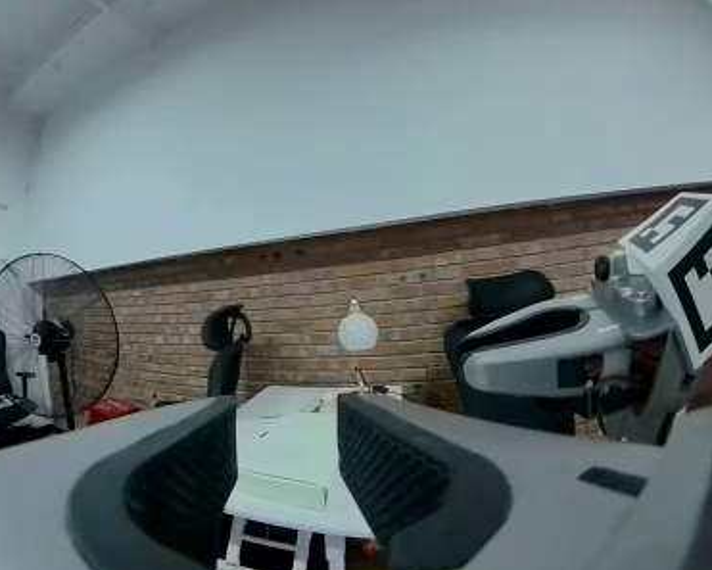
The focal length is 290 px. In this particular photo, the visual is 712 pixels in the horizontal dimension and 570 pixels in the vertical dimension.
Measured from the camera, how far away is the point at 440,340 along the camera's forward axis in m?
1.219

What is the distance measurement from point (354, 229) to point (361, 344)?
0.476 meters

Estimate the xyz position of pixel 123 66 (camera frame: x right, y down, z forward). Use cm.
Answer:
(-164.2, -163.3, 133.1)

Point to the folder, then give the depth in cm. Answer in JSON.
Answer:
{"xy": [290, 446], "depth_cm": 63.9}

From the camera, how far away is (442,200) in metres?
1.089

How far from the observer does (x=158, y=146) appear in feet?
4.183

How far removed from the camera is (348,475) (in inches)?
4.29

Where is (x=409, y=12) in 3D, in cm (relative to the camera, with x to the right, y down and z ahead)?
(33.2, -129.2, 107.7)

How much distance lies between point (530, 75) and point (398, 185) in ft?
2.604

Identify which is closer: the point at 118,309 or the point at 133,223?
the point at 133,223

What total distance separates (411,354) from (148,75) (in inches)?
90.15

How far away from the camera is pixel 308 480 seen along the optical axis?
492 millimetres

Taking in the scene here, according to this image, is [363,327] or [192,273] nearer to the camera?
[363,327]

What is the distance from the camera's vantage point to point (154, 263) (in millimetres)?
1424

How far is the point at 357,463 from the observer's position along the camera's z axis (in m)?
0.106

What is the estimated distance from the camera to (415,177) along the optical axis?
1.101 m

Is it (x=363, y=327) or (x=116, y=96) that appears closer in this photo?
(x=363, y=327)

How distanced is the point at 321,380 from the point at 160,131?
1636mm
